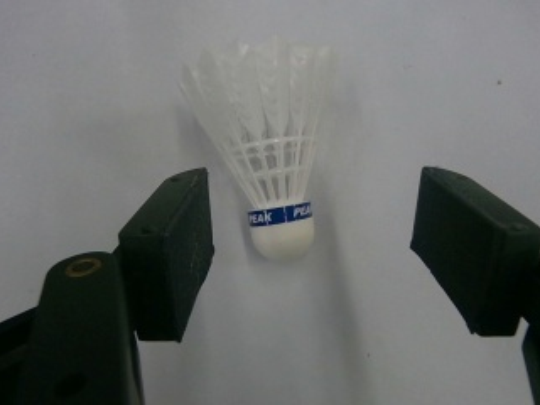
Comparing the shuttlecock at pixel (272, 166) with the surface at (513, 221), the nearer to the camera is the surface at (513, 221).
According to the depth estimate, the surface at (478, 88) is 7.1 inches from the camera.
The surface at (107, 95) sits 7.1 inches from the camera.
